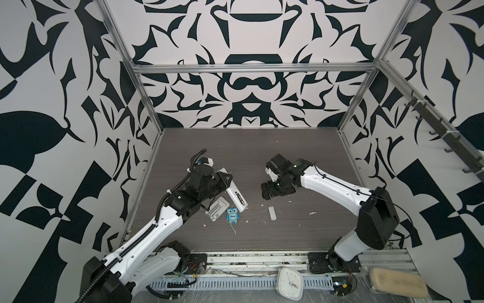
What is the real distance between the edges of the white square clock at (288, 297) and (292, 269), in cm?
8.7
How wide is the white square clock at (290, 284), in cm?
9.8
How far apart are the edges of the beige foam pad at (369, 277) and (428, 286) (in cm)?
19.8
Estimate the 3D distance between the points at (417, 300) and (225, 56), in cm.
123.0
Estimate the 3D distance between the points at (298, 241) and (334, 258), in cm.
17.2
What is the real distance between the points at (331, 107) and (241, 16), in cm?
71.0
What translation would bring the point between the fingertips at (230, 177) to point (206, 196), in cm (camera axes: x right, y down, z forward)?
-6.7, 3.8, -15.9
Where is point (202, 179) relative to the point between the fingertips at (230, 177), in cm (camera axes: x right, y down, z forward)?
-6.9, -2.6, -20.3
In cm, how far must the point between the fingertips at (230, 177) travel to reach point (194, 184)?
23.0
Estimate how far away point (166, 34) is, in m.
0.85
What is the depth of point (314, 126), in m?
1.28
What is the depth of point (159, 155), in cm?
111.5
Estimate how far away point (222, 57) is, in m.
0.93
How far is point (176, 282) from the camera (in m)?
0.74
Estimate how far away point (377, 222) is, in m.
0.43
